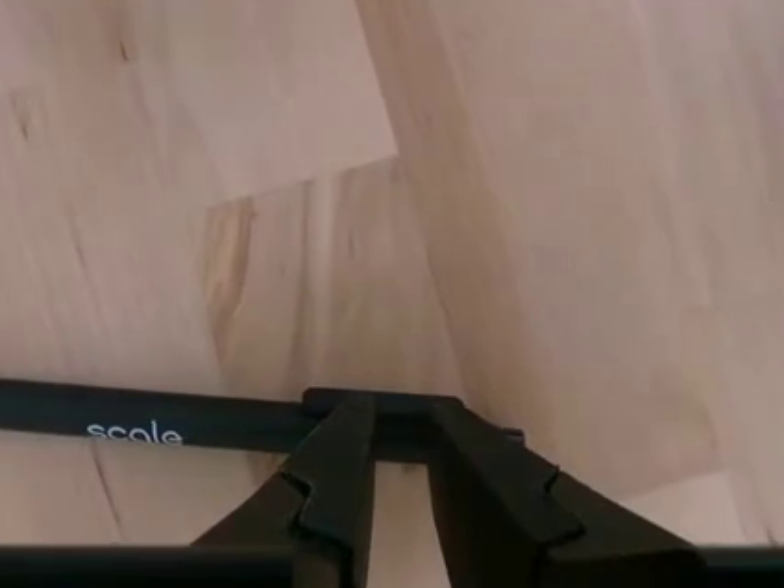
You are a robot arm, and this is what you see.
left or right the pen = left
